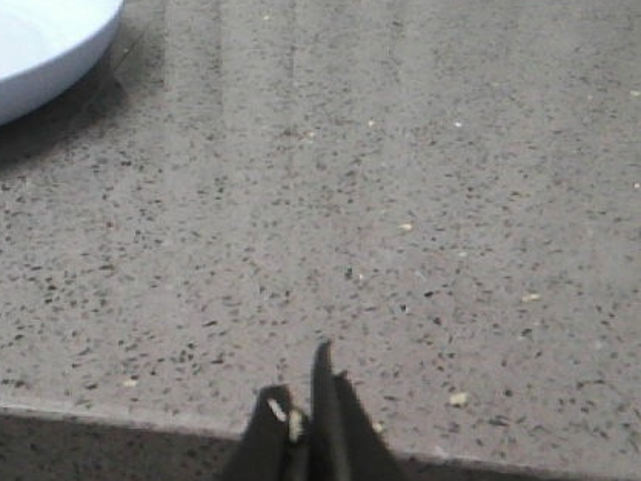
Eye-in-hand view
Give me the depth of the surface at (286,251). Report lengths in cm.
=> 22.9 centimetres
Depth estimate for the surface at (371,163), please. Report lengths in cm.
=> 27.4 centimetres
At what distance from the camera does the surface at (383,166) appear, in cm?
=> 27.2 centimetres
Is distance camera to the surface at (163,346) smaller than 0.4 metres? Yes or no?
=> yes
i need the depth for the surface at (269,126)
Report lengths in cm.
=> 29.4 centimetres
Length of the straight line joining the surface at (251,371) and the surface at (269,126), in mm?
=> 131 millimetres
